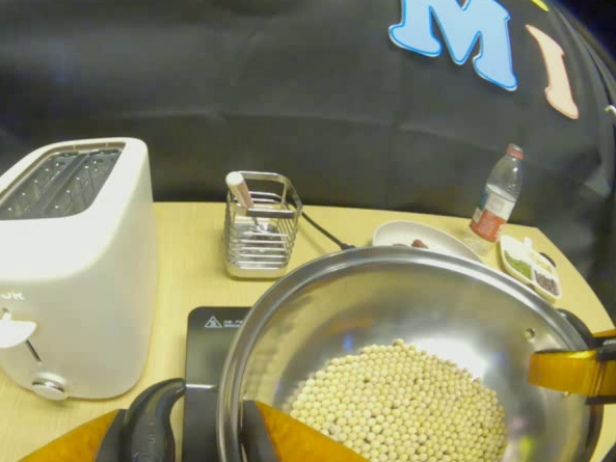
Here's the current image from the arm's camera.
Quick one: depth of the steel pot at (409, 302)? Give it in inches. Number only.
10.6

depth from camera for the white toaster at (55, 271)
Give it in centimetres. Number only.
11.0

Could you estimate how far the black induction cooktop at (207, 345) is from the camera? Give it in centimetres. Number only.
22.7

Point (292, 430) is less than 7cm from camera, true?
no

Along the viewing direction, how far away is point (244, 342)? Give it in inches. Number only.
6.1

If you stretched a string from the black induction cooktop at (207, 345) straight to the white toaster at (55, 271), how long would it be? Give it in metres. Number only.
0.145

